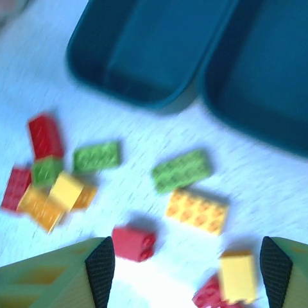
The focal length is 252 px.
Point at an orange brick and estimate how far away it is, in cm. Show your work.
Location: (196, 210)
Opposite edges: (168, 201), (225, 221)
Size in pixels = √((225 - 168)² + (221 - 201)²) = 60 px
Real size ≈ 6.5 cm
Distance from the camera = focal length × real size / size in pixels = 252 × 6.5 / 60 = 27.3 cm
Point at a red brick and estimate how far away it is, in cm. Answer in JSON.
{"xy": [133, 242], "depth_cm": 26.8}
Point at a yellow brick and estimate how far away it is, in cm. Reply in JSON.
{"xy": [239, 276], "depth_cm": 23.5}
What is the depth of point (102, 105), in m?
0.346
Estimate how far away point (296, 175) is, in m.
0.266
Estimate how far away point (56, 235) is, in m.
0.331
